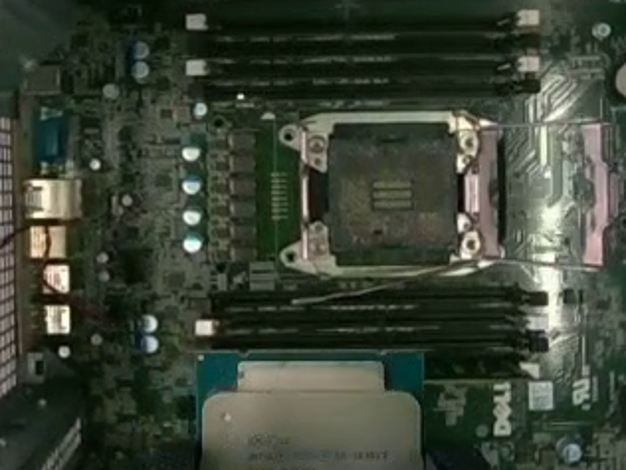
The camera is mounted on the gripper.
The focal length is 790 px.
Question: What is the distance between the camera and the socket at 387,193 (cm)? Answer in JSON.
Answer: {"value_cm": 36.5}

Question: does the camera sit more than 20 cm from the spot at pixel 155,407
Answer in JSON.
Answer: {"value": true}

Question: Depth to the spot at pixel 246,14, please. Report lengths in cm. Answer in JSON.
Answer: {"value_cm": 35.6}

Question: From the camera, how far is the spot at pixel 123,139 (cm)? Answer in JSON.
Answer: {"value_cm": 35.9}

